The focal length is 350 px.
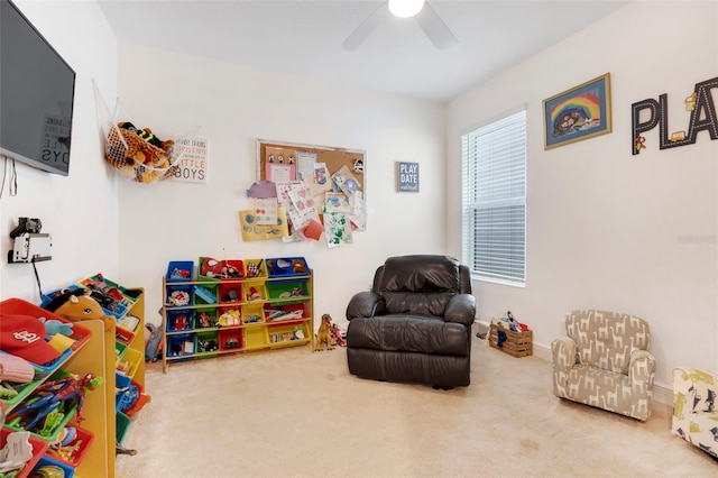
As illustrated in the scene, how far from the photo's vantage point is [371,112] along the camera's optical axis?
12.2 ft

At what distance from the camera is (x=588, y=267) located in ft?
8.61

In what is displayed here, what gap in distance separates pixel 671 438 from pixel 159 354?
136 inches

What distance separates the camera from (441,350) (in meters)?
2.29

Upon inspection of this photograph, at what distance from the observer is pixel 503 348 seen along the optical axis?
3.09 metres

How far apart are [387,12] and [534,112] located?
5.18 feet

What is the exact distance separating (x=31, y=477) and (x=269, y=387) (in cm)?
145

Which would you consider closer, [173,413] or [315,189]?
[173,413]

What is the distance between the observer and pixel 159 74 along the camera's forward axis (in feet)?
9.57

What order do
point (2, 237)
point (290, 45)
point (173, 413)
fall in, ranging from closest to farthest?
point (2, 237)
point (173, 413)
point (290, 45)

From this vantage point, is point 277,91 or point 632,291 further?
point 277,91

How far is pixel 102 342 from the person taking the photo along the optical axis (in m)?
1.32

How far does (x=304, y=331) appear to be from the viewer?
332 cm

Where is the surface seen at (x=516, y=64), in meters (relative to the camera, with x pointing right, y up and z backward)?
(1.45, 1.61, -3.18)

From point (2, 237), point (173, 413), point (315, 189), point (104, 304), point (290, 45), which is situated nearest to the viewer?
point (2, 237)

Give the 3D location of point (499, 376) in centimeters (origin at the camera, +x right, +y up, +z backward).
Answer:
(105, -102, -256)

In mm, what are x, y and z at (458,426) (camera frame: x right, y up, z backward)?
(546, -1034, -1898)

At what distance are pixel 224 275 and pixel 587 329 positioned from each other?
9.08 feet

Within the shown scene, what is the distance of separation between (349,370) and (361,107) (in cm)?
263

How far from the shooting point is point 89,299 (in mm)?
1464

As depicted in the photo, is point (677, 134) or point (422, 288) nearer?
point (677, 134)

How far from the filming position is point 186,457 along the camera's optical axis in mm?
1660

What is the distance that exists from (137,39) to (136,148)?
991 mm
